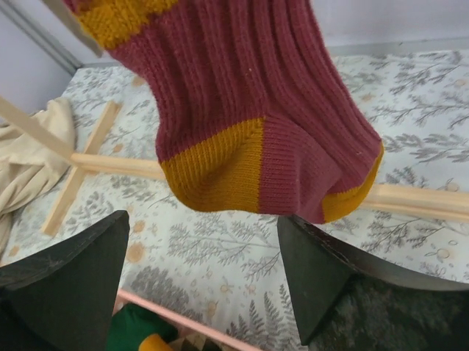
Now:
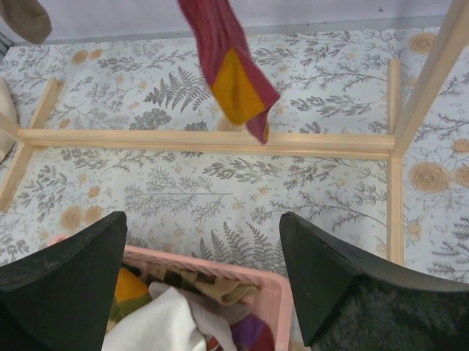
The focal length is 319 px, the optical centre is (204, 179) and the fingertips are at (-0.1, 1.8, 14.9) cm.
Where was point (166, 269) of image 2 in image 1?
[206, 338]
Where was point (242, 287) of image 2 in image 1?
out of view
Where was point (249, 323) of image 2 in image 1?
out of view
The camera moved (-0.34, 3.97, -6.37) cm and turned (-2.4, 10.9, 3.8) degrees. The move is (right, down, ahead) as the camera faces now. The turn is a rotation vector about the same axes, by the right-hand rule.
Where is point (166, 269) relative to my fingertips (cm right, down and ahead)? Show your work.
Match in image 1: (206, 338)
Lens distortion: small
Corrected for the turn = (206, 338) rotated by (2.4, -10.9, -3.8) degrees = (155, 325)
Disparity in y = 325 - 269 = 56 px
Pixels from centre = 325 - 179 = 146 px
Depth = (focal length * move down - pixels from centre * move ahead) / disparity = (319 * 3.97 - 146 * (-6.37)) / 56 = (1266.43 - (-930.02)) / 56 = 2196.45 / 56 = 39.2 cm
Right of the camera = (x - centre x) * depth / focal length = (166 - 204) * 39.2 / 319 = -4.7 cm
Down from the camera = (y - centre y) * depth / focal length = (269 - 179) * 39.2 / 319 = 11.1 cm
Offset = (right, down, depth) - fingertips = (-4.7, 11.1, 39.2) - (-0.1, 1.8, 14.9) = (-4.6, 9.3, 24.3) cm
Would the fingertips close on that exact spot? no
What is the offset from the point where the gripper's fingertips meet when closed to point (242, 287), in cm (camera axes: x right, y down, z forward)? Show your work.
Match in image 1: out of view, so can't triangulate
Depth: about 35.8 cm
Right of the camera = (x - centre x) * depth / focal length = (242 - 204) * 35.8 / 319 = 4.3 cm
Down from the camera = (y - centre y) * depth / focal length = (287 - 179) * 35.8 / 319 = 12.1 cm
Offset = (right, down, depth) - fingertips = (4.3, 12.1, 35.8) - (-0.1, 1.8, 14.9) = (4.4, 10.3, 20.9) cm
Would the fingertips close on that exact spot? no
